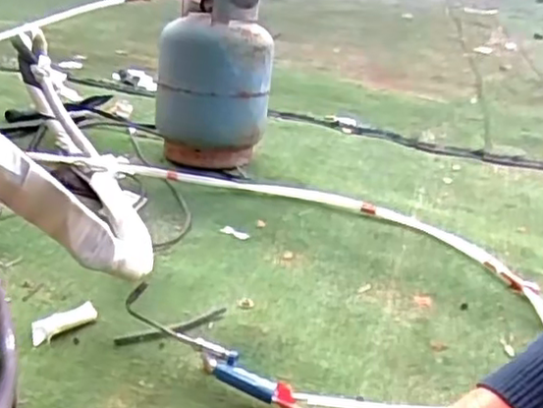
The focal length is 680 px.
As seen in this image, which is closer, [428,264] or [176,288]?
[176,288]

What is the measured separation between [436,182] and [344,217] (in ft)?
1.29

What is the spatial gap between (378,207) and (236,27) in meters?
0.47

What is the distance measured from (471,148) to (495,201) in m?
0.34

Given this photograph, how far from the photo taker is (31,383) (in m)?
0.87

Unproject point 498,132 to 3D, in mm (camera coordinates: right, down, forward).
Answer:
(640, -205, 1976)

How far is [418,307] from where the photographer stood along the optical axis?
1.13 metres

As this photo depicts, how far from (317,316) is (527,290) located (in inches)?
14.60

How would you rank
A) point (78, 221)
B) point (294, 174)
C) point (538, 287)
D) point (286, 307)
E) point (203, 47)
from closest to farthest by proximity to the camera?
1. point (78, 221)
2. point (286, 307)
3. point (538, 287)
4. point (203, 47)
5. point (294, 174)

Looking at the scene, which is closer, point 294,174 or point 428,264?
point 428,264

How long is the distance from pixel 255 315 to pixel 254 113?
1.805ft

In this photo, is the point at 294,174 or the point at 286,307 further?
the point at 294,174

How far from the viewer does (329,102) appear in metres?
2.13

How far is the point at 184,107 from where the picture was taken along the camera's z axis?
4.649 feet

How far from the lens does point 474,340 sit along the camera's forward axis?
3.515ft

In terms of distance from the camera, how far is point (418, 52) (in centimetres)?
274.2

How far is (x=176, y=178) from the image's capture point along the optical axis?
1403mm

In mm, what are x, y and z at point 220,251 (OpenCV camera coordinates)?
(-91, 83, 1217)

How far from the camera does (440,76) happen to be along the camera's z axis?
2.53 metres

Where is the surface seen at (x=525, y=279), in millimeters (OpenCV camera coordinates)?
(434, 128, 1214)

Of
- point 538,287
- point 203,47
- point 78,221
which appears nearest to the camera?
point 78,221

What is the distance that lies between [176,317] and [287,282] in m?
0.22

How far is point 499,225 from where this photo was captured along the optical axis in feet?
4.69
